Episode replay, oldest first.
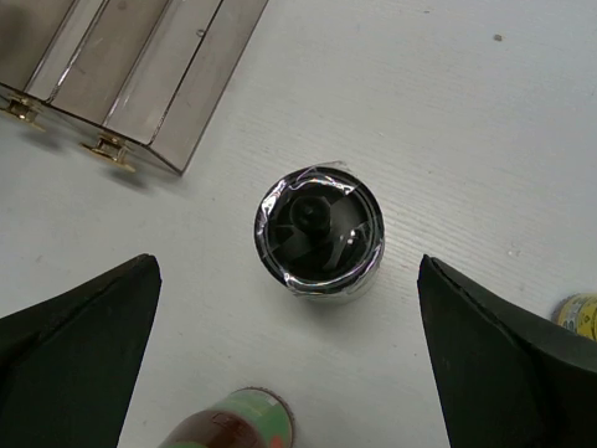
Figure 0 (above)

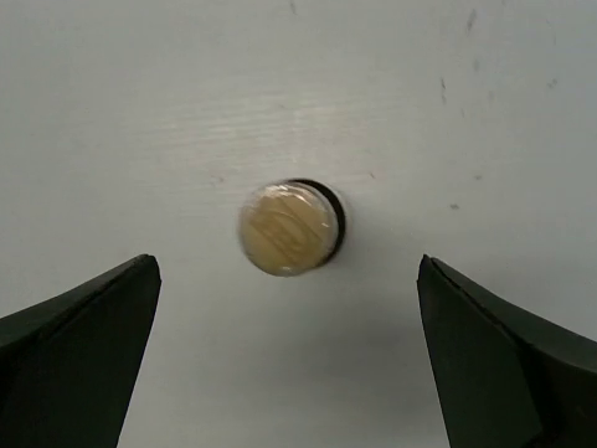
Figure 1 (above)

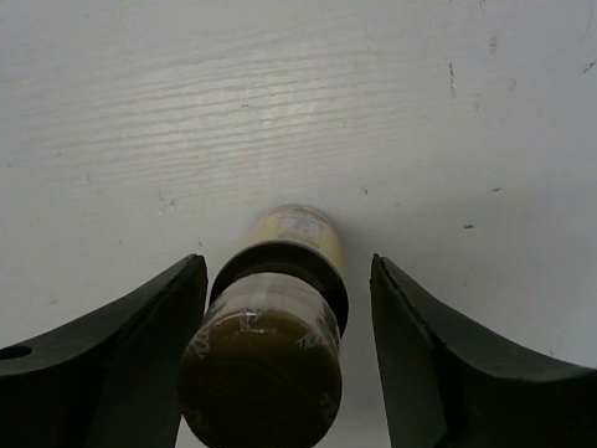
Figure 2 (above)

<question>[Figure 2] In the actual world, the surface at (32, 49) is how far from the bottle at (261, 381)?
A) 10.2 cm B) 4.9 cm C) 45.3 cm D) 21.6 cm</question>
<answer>D)</answer>
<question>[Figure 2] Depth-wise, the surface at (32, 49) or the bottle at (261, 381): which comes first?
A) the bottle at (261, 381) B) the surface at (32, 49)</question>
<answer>A)</answer>
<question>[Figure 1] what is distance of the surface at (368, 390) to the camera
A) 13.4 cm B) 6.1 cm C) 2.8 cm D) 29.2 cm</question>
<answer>D)</answer>
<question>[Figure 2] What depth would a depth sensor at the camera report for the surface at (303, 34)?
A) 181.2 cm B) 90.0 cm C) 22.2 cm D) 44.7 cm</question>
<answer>C)</answer>
